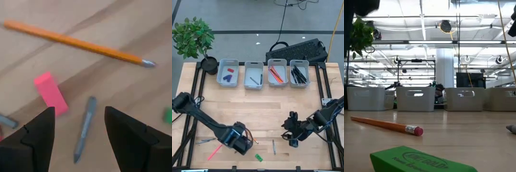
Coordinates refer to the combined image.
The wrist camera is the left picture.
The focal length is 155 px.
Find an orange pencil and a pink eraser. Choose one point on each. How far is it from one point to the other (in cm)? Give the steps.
Orange pencil: at (75, 43), depth ≈ 17.4 cm
Pink eraser: at (51, 93), depth ≈ 18.3 cm
Difference in the image plane ≈ 6.3 cm
Depth difference = 18.3 − 17.4 = 0.9 cm
Straight-line distance = √(difference in the image plane² + depth difference²) = √(6.3² + 0.9²) = 6.4 cm
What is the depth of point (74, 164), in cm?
20.5
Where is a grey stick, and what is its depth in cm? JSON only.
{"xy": [84, 125], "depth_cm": 19.1}
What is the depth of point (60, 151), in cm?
20.0
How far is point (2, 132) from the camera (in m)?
0.19
